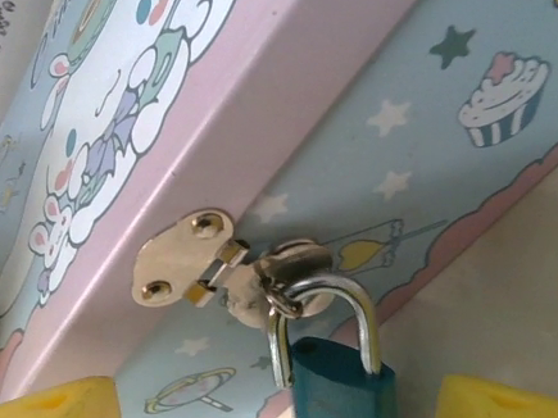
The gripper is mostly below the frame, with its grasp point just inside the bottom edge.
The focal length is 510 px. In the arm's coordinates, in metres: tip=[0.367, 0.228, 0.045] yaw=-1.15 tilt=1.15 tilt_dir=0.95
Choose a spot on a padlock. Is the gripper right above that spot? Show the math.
Padlock: pixel (344, 391)
Going straight down, the gripper lands at: (328, 406)
Gap right in the picture ~ 0.005 m
Gap up in the picture ~ 0.003 m
Picture right, in the arm's axes = (cos(yaw), sin(yaw)) = (cos(-1.15), sin(-1.15)) = (0.408, -0.913)
Picture up, in the arm's axes = (-sin(yaw), cos(yaw)) = (0.913, 0.408)
Move = gap right * picture right + gap up * picture up = 0.005 * (0.408, -0.913) + 0.003 * (0.913, 0.408) = (0.005, -0.003) m
Goal = tip + move = (0.367, 0.228) + (0.005, -0.003) = (0.372, 0.225) m
Distance to move = sqrt(0.005**2 + (-0.003)**2) = 0.006 m
Lined up (within 0.02 m)? 0.006 < 0.02, so yes
